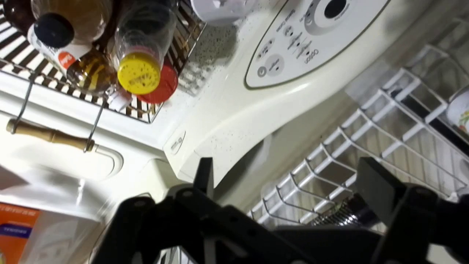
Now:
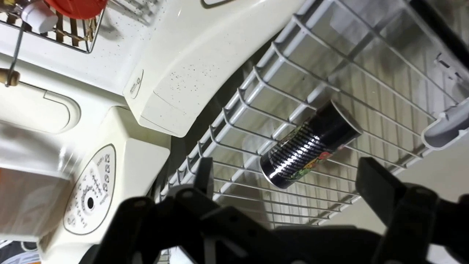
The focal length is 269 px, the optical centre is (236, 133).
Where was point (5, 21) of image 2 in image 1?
[90, 101]
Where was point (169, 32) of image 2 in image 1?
[212, 103]
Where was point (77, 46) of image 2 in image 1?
[141, 118]
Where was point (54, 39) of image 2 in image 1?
[124, 113]
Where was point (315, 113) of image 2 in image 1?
[351, 198]
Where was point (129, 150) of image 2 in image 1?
hidden
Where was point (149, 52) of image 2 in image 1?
[192, 116]
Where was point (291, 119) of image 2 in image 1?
[330, 199]
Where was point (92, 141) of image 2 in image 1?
[129, 188]
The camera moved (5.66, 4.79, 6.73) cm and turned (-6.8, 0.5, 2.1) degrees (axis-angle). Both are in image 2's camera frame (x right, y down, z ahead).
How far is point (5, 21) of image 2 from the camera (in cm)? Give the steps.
In image 1: (90, 101)
Lens distortion: small
With the camera's turn undone = (90, 101) rotated by (6.8, -0.5, -2.1) degrees = (82, 73)
Disparity in x = 82 - 5 = 77 px
Pixels from centre = 82 - 236 = -154 px
Depth = (focal length * move right - pixels from centre * move ahead) / disparity = (269 * 5.66 - (-154) * 6.73) / 77 = (1522.54 - (-1036.42)) / 77 = 2558.96 / 77 = 33.2 cm
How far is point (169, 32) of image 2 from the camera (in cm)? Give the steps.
In image 1: (212, 103)
Lens distortion: small
With the camera's turn undone = (212, 103) rotated by (6.8, -0.5, -2.1) degrees = (207, 71)
Disparity in y = 71 - 32 = 39 px
Pixels from centre = 71 - 133 = -62 px
Depth = (focal length * move down - pixels from centre * move ahead) / disparity = (269 * 4.79 - (-62) * 6.73) / 39 = (1288.51 - (-417.26)) / 39 = 1705.77 / 39 = 43.7 cm
